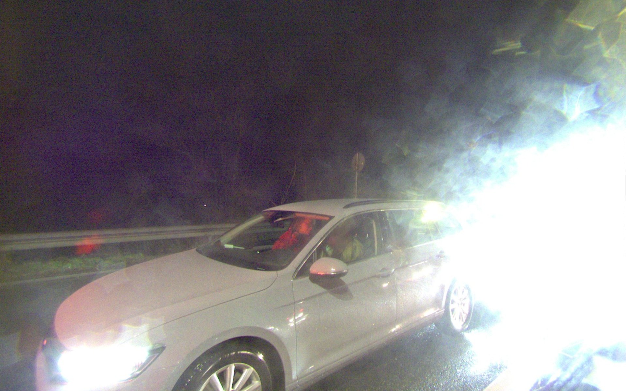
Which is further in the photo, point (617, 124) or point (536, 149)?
point (617, 124)

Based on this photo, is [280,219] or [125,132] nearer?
[280,219]

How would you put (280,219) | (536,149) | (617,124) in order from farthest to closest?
(617,124) > (536,149) > (280,219)

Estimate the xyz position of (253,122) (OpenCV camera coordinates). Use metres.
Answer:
(-2.85, -3.48, 16.80)

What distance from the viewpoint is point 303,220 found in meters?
3.02

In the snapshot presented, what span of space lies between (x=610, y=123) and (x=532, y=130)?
31903 mm

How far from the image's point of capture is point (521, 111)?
44.6 m

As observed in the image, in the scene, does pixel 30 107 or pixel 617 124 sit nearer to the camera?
pixel 30 107

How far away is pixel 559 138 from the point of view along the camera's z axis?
36.5 meters

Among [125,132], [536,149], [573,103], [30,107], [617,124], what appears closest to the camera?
[125,132]

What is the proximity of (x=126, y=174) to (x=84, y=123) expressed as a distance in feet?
7.96

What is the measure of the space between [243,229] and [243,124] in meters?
13.9

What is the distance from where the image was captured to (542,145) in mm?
35807

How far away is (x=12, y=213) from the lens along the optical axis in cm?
1983

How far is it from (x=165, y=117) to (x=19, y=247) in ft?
27.8

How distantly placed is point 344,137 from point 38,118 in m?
20.3

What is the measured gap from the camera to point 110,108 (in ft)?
43.6

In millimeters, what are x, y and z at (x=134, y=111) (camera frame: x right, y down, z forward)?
(-7583, -3354, 14052)

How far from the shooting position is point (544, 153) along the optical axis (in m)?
35.5

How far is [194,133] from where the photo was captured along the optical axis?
54.5ft

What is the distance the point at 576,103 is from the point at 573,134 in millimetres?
8315

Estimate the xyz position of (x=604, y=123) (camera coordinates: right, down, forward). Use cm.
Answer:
(5015, -1119, 5482)

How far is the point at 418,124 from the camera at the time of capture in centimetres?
2606
